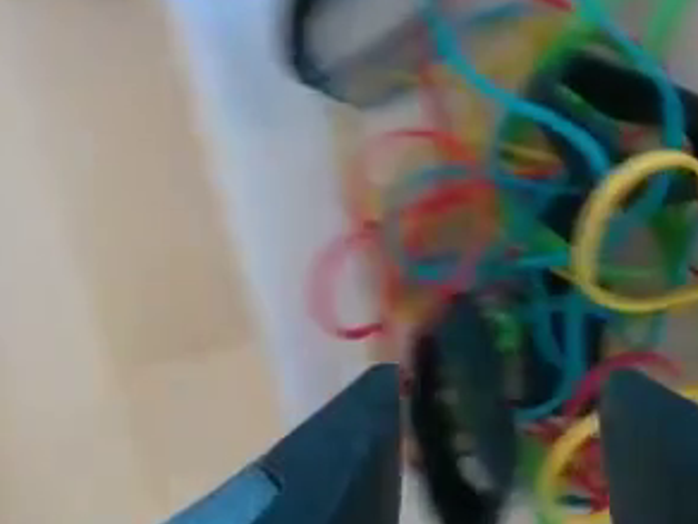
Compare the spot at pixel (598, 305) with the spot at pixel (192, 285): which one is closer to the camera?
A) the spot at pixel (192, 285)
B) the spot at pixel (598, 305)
B)
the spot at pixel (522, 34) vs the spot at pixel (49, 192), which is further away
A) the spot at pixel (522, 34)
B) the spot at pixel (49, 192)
B)
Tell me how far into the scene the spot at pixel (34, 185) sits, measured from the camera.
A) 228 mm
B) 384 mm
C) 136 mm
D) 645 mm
A)
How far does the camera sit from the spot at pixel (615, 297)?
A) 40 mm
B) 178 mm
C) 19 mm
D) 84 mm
B)
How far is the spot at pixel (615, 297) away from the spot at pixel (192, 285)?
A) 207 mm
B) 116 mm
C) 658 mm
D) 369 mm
B)
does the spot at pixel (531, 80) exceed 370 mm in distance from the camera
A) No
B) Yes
A)
